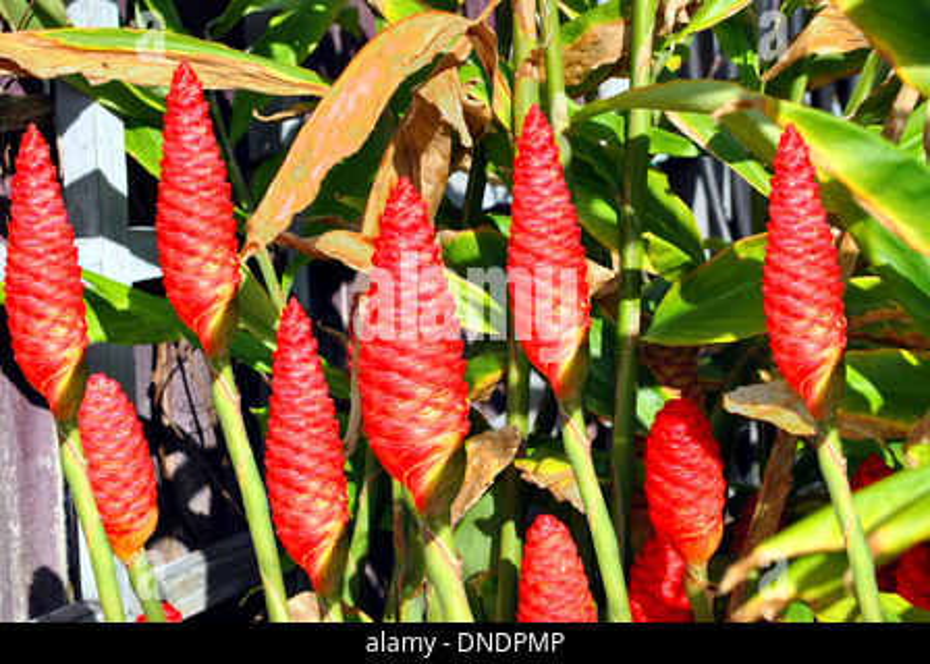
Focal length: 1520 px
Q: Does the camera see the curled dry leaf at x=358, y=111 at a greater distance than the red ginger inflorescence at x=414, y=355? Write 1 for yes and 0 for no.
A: 1
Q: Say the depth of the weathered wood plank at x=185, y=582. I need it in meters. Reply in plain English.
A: 0.980 metres from the camera.
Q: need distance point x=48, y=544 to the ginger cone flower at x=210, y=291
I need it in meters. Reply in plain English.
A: ~0.416 metres
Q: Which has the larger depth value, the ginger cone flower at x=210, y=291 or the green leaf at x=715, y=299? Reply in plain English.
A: My answer is the green leaf.
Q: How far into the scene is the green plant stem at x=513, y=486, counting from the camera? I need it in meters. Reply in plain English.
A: Maybe 0.723 metres.
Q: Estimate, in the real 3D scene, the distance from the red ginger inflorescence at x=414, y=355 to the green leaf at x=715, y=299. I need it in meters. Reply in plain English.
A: It's about 0.246 metres.
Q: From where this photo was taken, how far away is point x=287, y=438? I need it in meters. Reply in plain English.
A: 0.539 metres from the camera.
